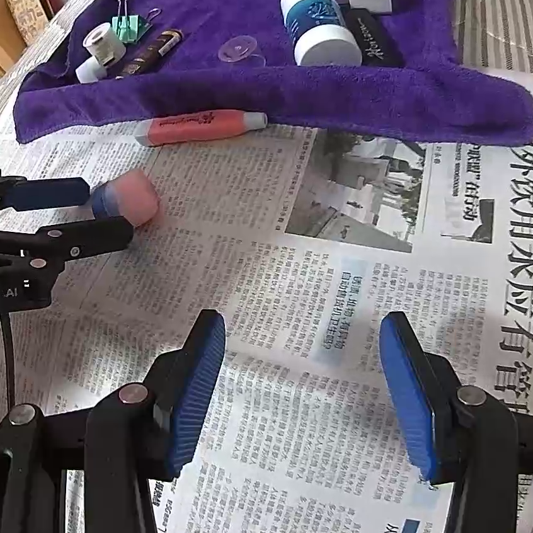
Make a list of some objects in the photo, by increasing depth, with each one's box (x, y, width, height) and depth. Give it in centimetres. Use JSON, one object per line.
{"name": "white cap", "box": [294, 24, 68, 42], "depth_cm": 18.8}
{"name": "white cap", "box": [243, 112, 25, 19], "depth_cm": 21.2}
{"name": "brown tube", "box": [122, 29, 61, 47], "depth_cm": 26.0}
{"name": "white cap", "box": [75, 56, 32, 28], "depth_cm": 26.8}
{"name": "green binder clip", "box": [111, 14, 31, 30], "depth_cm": 29.0}

